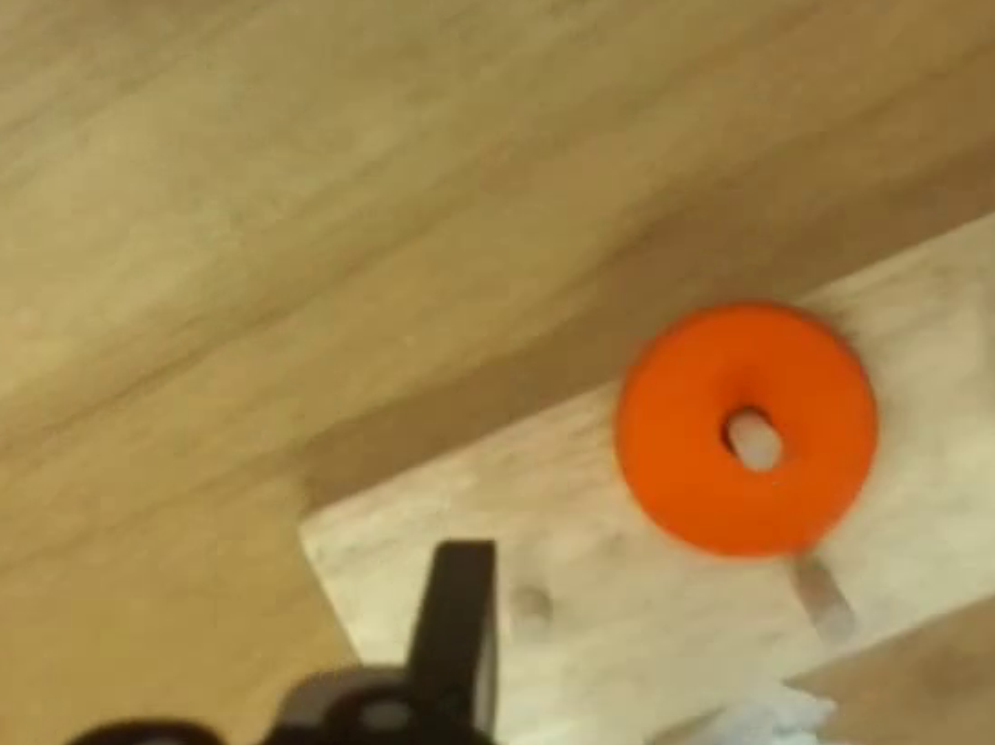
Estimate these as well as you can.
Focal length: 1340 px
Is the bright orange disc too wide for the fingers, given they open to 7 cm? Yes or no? no
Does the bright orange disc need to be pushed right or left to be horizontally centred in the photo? left
